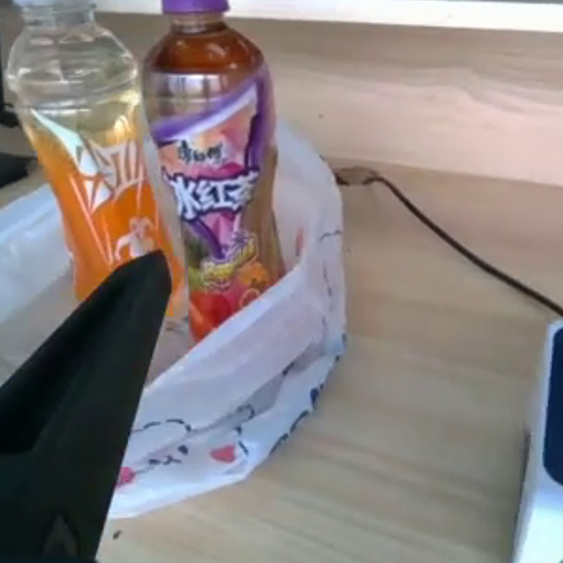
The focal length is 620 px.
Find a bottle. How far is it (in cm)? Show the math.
Location: (208, 87)
Opposite edges: (161, 160), (274, 138)
Size in pixels = sqrt((274 - 161)**2 + (160 - 138)**2) = 115 px
Actual size ~ 5.7 cm
Distance from the camera = focal length * actual size / size in pixels = 620 * 5.7 / 115 = 30.7 cm
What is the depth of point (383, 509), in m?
0.299
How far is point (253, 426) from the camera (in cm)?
31.3
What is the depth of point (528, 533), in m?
0.241
